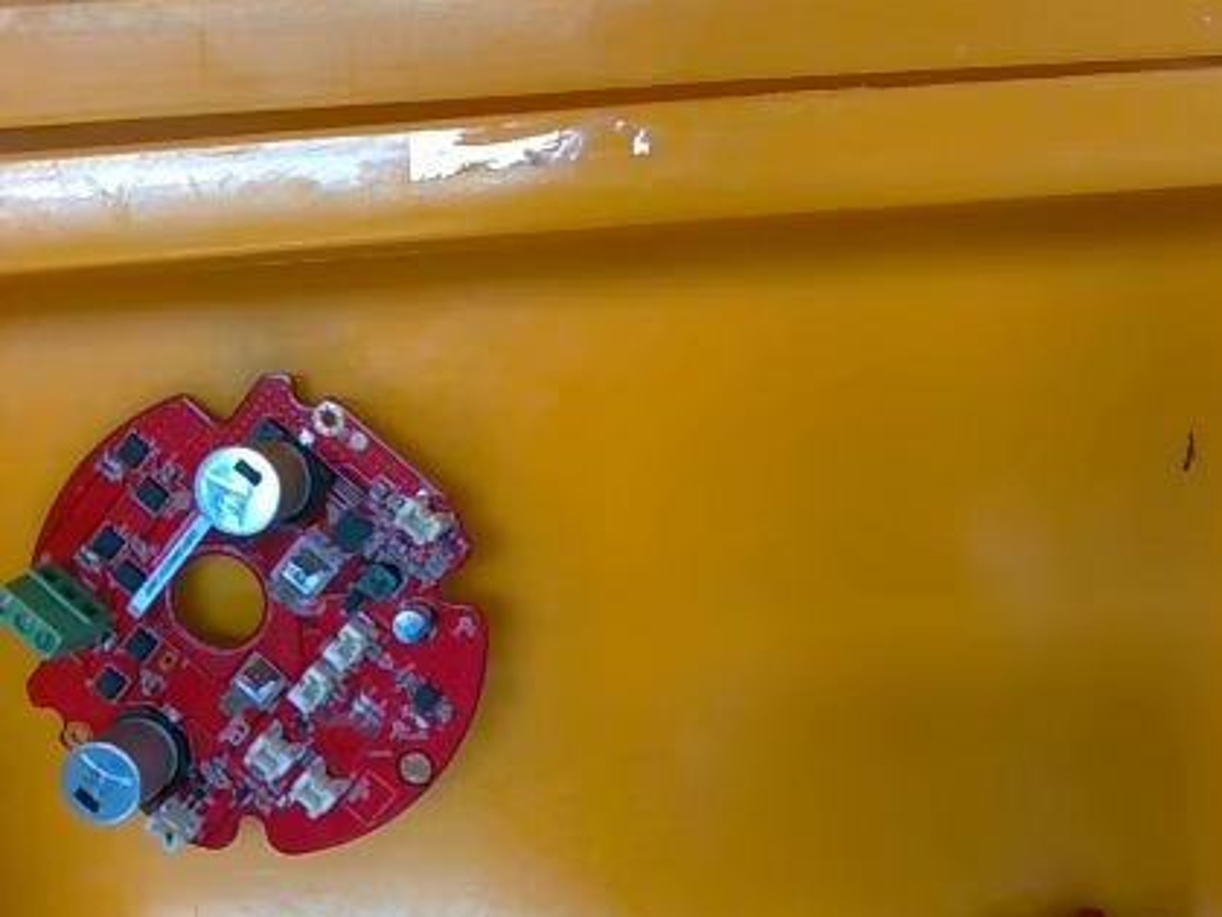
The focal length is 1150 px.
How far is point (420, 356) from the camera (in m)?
0.217
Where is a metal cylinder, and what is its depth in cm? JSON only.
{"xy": [129, 764], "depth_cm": 20.9}
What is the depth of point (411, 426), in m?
0.221
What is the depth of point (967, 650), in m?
0.237
